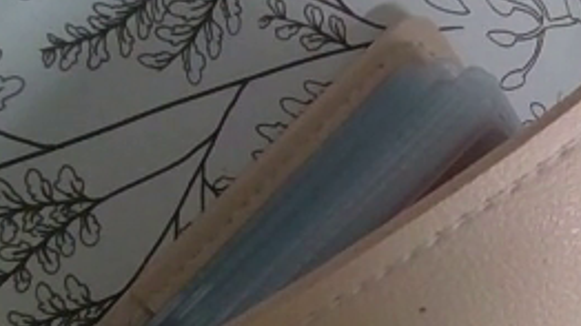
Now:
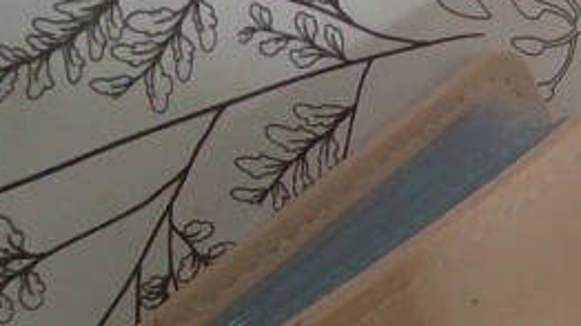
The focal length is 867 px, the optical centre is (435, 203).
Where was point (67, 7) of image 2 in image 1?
out of view
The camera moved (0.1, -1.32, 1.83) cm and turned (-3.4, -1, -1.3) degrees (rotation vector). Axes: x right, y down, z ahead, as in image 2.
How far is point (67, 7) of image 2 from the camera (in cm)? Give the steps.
Same point in image 1: out of view, so can't triangulate
Depth: about 8.8 cm
